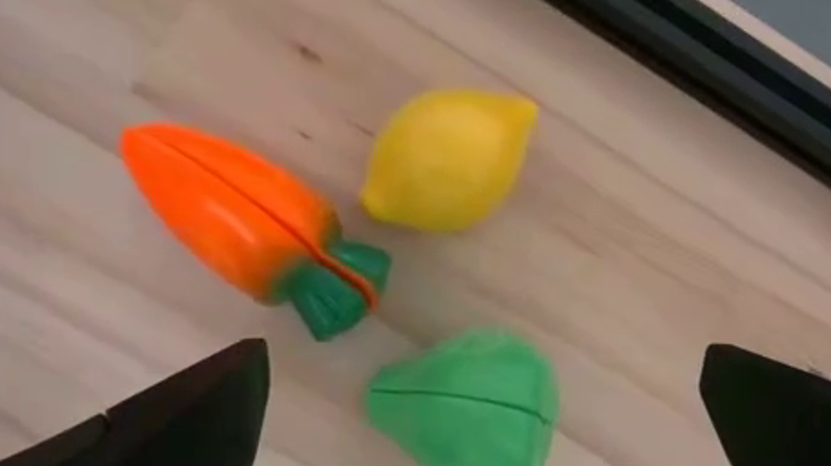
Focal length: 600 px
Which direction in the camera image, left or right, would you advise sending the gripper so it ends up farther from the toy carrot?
right
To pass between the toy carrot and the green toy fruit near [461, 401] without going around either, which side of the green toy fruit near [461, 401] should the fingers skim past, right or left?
left
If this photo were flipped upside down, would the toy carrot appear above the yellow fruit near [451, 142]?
yes
